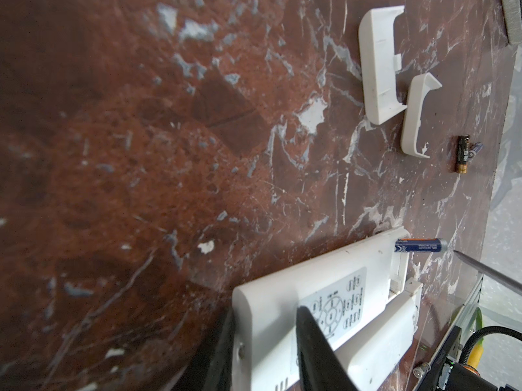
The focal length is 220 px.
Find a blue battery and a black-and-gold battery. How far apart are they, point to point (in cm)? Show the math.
Blue battery: at (406, 245), depth ~ 15.1 cm
Black-and-gold battery: at (464, 139), depth ~ 25.8 cm
Gap across the image ~ 16.7 cm
Depth gap = 25.8 - 15.1 = 10.7 cm
Total distance = sqrt(gap across the image**2 + depth gap**2) = sqrt(16.7**2 + 10.7**2) = 19.8 cm
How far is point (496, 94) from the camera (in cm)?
35.6
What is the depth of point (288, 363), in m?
0.097
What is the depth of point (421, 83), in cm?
15.7
